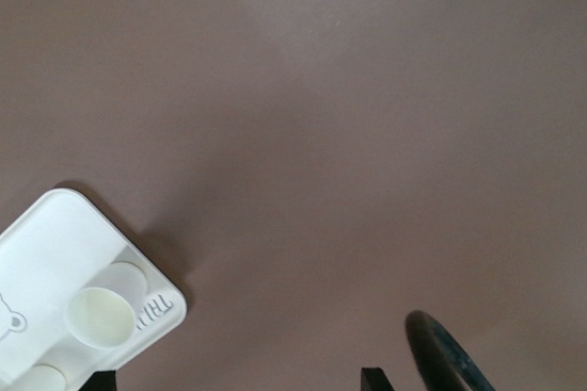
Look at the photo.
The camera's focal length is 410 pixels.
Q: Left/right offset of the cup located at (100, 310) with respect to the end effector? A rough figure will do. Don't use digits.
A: Sixteen centimetres left
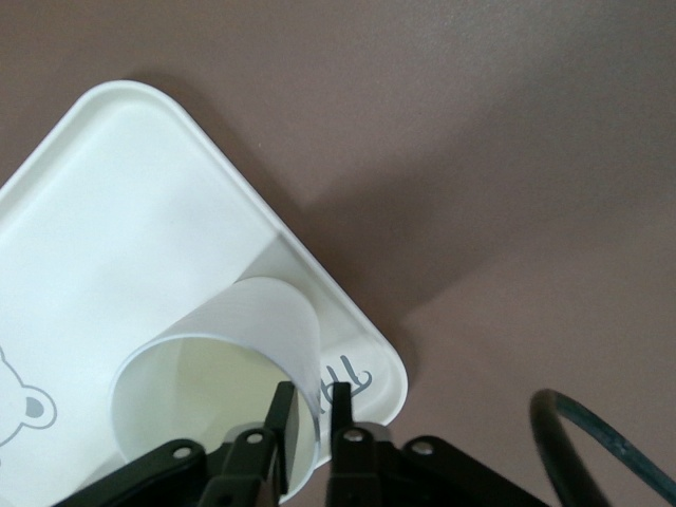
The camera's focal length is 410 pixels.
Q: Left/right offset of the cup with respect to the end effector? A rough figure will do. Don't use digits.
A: Five centimetres left
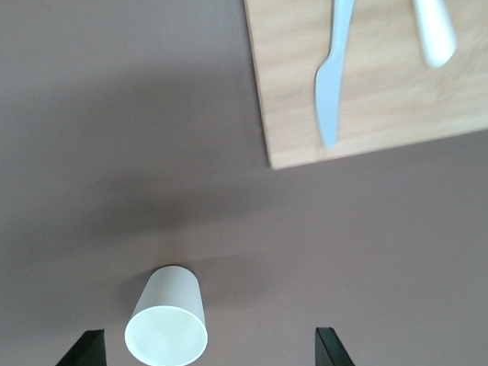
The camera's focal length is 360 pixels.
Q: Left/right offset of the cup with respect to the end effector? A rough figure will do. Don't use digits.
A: Five centimetres left
